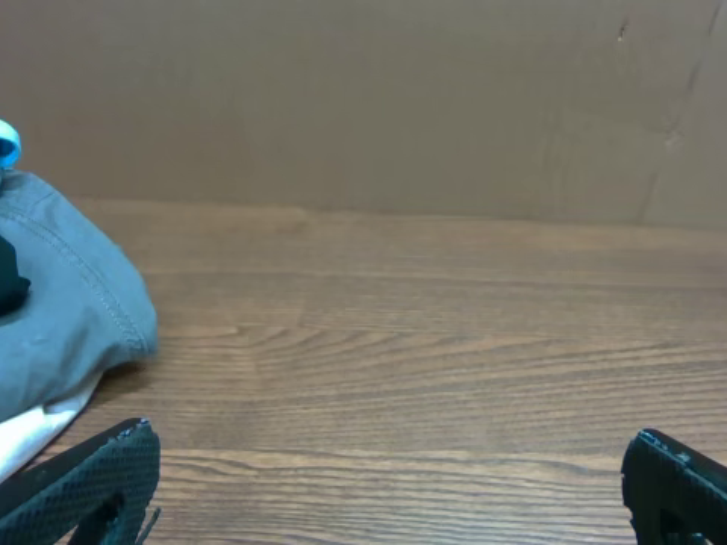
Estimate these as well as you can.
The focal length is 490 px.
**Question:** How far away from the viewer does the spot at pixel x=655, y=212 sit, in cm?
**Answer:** About 61.3 cm.

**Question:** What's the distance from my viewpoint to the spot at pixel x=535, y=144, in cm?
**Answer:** About 57.2 cm.

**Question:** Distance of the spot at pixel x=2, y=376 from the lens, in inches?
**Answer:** About 10.7 in.

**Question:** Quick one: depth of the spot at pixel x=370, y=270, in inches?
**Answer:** About 19.4 in.

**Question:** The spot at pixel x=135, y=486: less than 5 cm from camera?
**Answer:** No.

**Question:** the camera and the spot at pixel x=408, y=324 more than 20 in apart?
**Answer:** No.

